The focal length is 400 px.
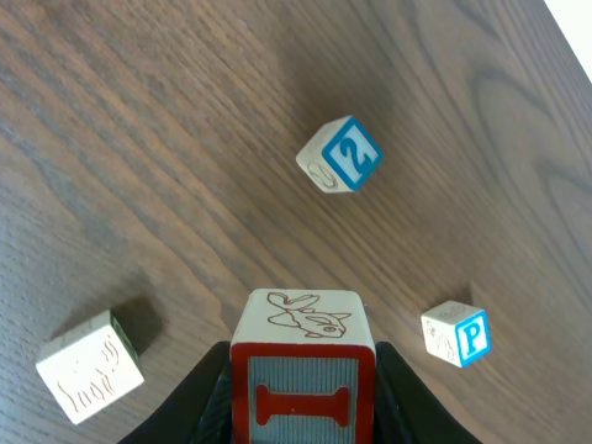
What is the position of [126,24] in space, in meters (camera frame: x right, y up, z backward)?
(-0.080, 0.094, -0.189)

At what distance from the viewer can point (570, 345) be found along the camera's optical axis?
357 millimetres

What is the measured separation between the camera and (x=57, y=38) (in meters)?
0.177

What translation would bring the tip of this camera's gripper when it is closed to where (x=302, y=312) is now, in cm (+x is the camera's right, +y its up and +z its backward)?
(0.2, 1.2, -0.1)

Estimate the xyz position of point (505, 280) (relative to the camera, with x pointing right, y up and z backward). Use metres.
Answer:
(0.165, -0.046, -0.314)

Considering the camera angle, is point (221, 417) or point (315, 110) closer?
point (221, 417)

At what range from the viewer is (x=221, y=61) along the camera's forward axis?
8.23 inches

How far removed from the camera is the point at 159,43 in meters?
0.196

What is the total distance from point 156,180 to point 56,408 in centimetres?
11.5

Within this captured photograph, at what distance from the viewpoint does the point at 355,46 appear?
245 mm

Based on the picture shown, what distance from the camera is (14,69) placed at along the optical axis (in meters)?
0.171

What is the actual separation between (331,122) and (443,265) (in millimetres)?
134

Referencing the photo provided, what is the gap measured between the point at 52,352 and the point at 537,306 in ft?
1.142

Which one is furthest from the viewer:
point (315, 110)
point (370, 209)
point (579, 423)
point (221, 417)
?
point (579, 423)

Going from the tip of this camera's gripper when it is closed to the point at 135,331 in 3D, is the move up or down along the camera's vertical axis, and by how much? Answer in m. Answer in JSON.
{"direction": "down", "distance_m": 0.020}

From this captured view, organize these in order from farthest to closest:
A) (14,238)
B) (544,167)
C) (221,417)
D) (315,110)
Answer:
(544,167) > (315,110) > (14,238) > (221,417)

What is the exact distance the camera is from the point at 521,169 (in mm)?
316

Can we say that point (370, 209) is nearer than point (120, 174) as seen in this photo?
No

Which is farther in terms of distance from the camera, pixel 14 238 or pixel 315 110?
pixel 315 110

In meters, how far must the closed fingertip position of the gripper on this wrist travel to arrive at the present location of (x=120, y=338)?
0.106

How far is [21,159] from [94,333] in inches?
3.24

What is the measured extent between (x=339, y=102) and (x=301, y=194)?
6.1 cm

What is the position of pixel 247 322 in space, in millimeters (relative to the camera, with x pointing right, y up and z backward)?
(-11, -23, -90)

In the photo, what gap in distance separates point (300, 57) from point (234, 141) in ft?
0.209

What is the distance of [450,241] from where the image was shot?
286 mm

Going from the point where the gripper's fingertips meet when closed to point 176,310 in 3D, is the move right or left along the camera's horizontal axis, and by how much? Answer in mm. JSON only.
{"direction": "left", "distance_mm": 61}

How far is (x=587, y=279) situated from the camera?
0.364m
